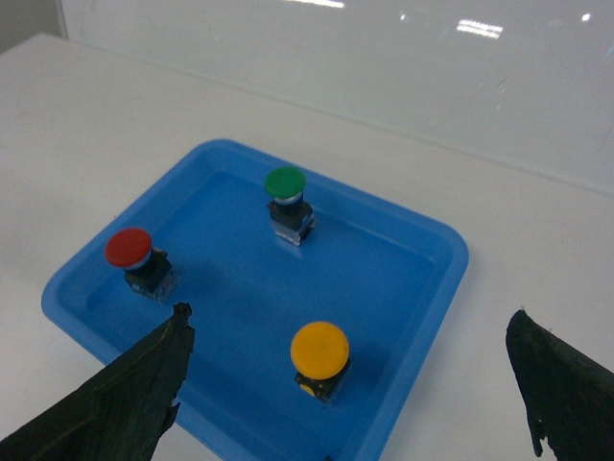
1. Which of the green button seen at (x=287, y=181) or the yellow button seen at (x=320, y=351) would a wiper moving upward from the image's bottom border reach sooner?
The yellow button.
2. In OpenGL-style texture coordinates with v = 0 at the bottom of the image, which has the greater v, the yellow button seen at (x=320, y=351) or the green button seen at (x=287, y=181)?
The green button.
